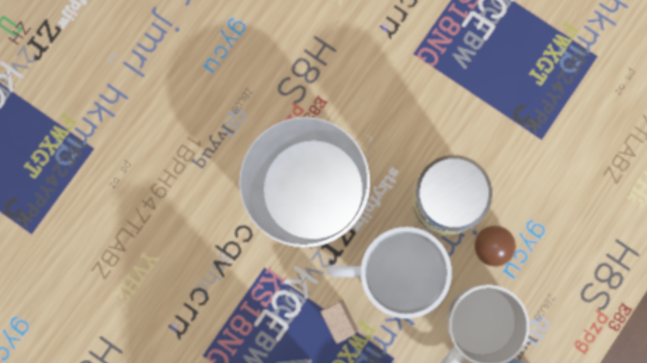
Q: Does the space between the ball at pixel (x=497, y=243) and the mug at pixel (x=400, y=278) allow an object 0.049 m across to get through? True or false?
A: false
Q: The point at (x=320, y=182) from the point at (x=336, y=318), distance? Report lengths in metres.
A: approx. 0.143 m
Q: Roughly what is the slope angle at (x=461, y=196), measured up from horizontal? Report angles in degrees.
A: approx. 0 deg
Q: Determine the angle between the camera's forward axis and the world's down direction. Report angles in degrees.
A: approx. 7 deg
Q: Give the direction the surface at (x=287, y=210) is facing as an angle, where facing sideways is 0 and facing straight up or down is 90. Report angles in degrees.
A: approx. 90 deg
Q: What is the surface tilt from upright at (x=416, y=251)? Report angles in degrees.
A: approx. 90 deg
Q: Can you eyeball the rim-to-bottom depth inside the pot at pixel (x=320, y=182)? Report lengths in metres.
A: approx. 0.088 m
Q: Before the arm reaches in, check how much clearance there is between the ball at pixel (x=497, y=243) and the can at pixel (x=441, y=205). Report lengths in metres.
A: approx. 0.010 m
